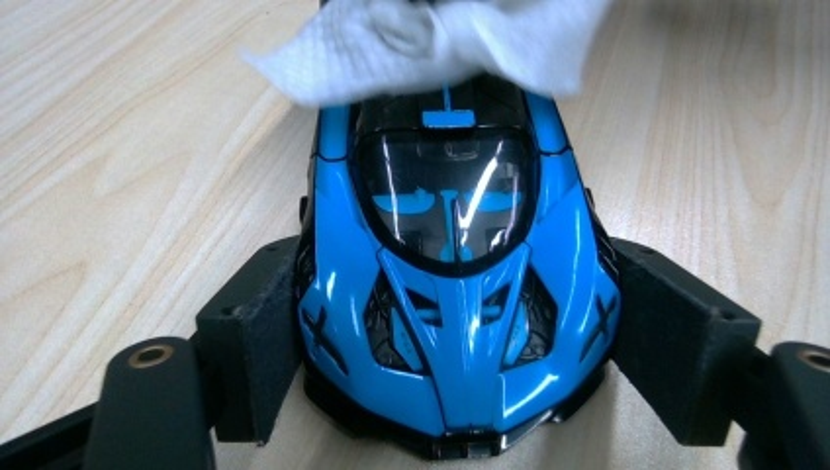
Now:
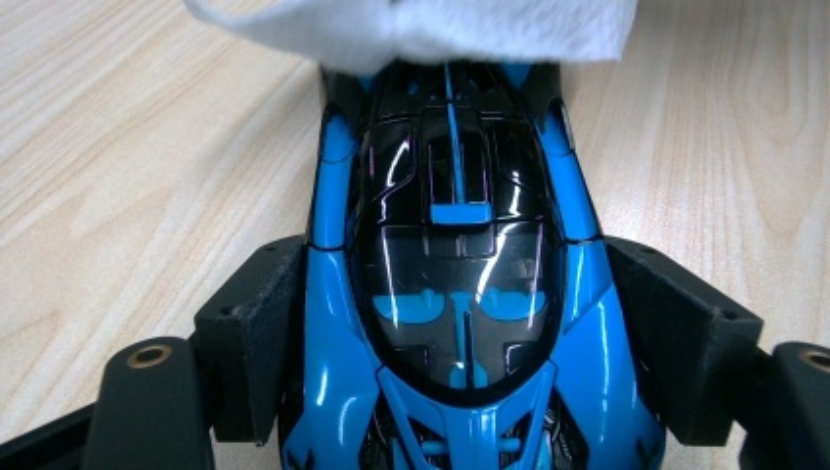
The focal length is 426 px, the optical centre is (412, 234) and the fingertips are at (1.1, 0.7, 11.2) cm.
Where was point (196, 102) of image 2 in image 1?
[213, 74]
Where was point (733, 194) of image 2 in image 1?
[721, 168]
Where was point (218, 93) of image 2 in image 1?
[233, 65]
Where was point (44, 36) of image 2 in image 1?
[62, 9]
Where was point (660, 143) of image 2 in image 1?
[654, 122]
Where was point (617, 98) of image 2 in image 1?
[616, 77]
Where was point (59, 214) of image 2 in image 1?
[83, 174]
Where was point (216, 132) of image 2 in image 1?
[232, 101]
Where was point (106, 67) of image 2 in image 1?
[124, 40]
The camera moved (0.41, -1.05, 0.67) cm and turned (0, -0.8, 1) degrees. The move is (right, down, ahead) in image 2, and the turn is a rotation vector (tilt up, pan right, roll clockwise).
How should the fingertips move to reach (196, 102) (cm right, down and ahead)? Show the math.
Match in image 1: (213, 74)
Lens distortion: small
With the camera's turn undone = (213, 74) rotated by (0, 0.8, -1) degrees = (217, 78)
Shift in y = 78 - 102 = -24 px
Pixels from centre = 78 - 234 = -156 px
Depth = (focal length * move down - pixels from centre * move ahead) / shift = (426 * (-1.05) - (-156) * 0.67) / (-24) = (-447.3 - (-104.52)) / (-24) = -342.78 / (-24) = 14.3 cm
Right of the camera = (x - centre x) * depth / focal length = (196 - 412) * 14.3 / 426 = -7.3 cm
Down from the camera = (y - centre y) * depth / focal length = (102 - 234) * 14.3 / 426 = -4.4 cm
Offset = (right, down, depth) - fingertips = (-7.3, -4.4, 14.3) - (1.1, 0.7, 11.2) = (-8.4, -5.1, 3.1) cm
Between the fingers? no
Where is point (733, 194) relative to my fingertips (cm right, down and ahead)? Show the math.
Match in image 1: (721, 168)
Lens distortion: small
With the camera's turn undone = (721, 168) rotated by (0, 0.8, -1) degrees = (729, 162)
Shift in y = 162 - 194 = -32 px
Pixels from centre = 162 - 234 = -72 px
Depth = (focal length * move down - pixels from centre * move ahead) / shift = (426 * (-1.05) - (-72) * 0.67) / (-32) = (-447.3 - (-48.24)) / (-32) = -399.06 / (-32) = 12.5 cm
Right of the camera = (x - centre x) * depth / focal length = (733 - 412) * 12.5 / 426 = 9.4 cm
Down from the camera = (y - centre y) * depth / focal length = (194 - 234) * 12.5 / 426 = -1.2 cm
Offset = (right, down, depth) - fingertips = (9.4, -1.2, 12.5) - (1.1, 0.7, 11.2) = (8.3, -1.9, 1.3) cm
Between the fingers? no
